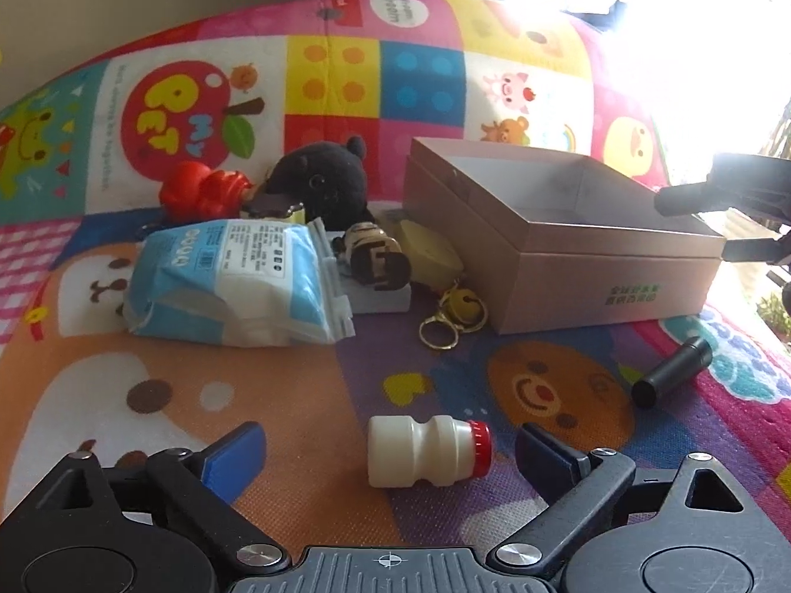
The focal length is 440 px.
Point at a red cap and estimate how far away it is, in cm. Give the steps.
Position in the image: (481, 449)
Edges: (479, 421), (483, 476)
Apparent span = √((483 − 479)² + (476 − 421)²) = 55 px
Actual span ≈ 2.0 cm
Distance = focal length × actual span ÷ apparent span = 440 × 2.0 ÷ 55 = 16.0 cm
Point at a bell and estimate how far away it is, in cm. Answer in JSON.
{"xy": [454, 315], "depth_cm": 24.1}
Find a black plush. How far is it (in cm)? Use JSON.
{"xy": [322, 173], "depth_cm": 27.8}
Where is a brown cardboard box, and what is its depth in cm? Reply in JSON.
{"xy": [563, 262], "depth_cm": 22.7}
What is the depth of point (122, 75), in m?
0.336
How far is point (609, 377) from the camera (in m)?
0.221
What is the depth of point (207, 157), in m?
0.374
